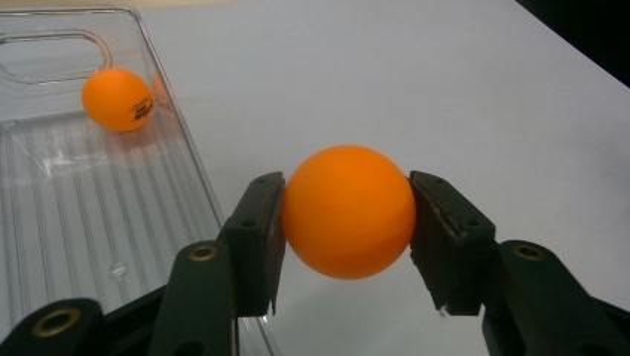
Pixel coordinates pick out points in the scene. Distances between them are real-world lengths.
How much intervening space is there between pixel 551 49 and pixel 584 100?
105mm

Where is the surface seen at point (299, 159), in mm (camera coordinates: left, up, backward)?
(12, 14, -248)

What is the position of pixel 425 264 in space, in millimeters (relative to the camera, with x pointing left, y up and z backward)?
(-28, -22, -83)

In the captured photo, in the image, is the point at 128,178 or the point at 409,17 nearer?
the point at 128,178

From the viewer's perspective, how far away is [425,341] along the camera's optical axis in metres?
0.195

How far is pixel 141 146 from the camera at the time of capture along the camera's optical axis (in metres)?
0.220

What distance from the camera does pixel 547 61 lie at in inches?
17.15

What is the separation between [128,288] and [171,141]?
10.2cm

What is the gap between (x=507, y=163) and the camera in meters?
0.302

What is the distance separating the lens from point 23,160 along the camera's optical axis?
196mm

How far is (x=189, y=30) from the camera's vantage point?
29.2cm

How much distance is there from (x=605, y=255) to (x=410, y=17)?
32.8 centimetres

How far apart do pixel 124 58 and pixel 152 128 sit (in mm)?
74

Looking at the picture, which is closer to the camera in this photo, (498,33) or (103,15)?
(103,15)

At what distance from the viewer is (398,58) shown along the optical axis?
353 millimetres

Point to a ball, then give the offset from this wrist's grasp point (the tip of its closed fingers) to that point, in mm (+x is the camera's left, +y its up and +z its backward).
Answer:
[349,212], offset (2, 0, 43)

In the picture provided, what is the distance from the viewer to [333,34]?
34.6 centimetres

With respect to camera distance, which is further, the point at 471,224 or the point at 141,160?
the point at 141,160
